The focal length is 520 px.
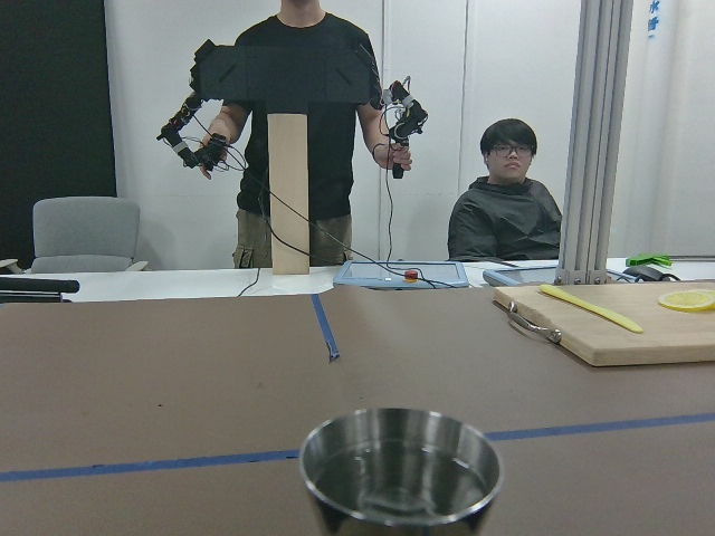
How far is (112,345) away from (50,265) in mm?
1902

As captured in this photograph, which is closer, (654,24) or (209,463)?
(209,463)

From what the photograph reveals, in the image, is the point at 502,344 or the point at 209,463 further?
the point at 502,344

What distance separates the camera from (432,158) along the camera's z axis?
2.66m

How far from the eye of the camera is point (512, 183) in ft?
6.32

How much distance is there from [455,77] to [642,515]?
258.6 centimetres

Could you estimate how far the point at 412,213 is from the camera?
269.8 cm

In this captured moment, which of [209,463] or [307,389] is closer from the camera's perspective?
[209,463]

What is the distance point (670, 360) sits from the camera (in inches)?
18.91

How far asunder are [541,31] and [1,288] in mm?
2644

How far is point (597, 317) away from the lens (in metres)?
0.56

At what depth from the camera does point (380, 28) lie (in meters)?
2.49

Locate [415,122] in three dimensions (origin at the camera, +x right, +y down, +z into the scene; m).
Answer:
(0.144, -0.378, 1.319)

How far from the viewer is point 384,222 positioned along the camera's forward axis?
267.9 centimetres

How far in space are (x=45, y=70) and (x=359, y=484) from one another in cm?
254.8

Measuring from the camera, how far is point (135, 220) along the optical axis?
84.96 inches

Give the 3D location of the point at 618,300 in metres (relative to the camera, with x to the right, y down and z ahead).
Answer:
(0.317, 0.036, 0.633)

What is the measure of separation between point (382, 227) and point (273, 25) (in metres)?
1.25

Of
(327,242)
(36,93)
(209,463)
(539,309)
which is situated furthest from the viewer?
(36,93)

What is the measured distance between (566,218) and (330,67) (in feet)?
2.40

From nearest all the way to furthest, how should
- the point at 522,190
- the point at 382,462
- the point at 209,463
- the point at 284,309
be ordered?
the point at 382,462, the point at 209,463, the point at 284,309, the point at 522,190

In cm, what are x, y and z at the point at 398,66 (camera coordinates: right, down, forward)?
(19.6, -99.9, 253.5)

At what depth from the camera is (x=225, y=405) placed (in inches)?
15.65
